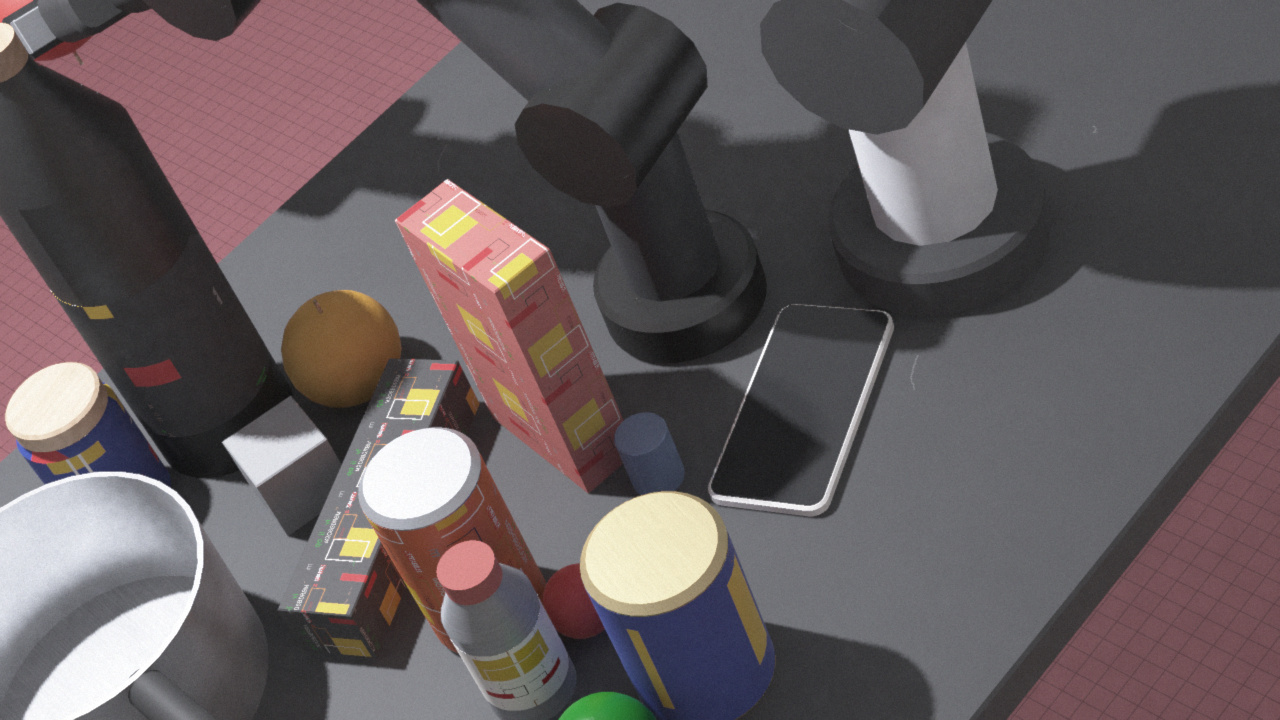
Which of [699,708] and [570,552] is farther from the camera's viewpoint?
[570,552]

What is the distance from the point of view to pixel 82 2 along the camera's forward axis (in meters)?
1.313

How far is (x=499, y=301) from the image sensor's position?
44.30 inches

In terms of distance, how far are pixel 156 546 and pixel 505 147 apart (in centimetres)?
37.1

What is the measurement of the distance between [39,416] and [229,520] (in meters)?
0.127

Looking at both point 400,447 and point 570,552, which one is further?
point 570,552

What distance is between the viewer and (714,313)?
4.142 ft

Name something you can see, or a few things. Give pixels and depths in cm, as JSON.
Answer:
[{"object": "ball", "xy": [571, 604], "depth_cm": 114.6}, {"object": "cube", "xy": [286, 463], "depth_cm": 125.3}]

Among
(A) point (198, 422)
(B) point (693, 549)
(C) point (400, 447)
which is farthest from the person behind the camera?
(A) point (198, 422)

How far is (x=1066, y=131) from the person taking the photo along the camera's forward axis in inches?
52.30

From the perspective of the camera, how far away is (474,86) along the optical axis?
4.971 feet

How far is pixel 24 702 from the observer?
49.06 inches

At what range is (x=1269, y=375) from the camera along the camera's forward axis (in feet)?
3.897

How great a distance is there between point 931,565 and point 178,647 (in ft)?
1.283

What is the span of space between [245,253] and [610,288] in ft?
0.980

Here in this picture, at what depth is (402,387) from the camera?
1279mm

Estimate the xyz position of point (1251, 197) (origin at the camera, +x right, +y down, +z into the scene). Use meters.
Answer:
(0.348, -0.093, 1.252)

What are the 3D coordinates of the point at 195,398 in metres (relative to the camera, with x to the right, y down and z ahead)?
(-0.259, 0.022, 1.281)
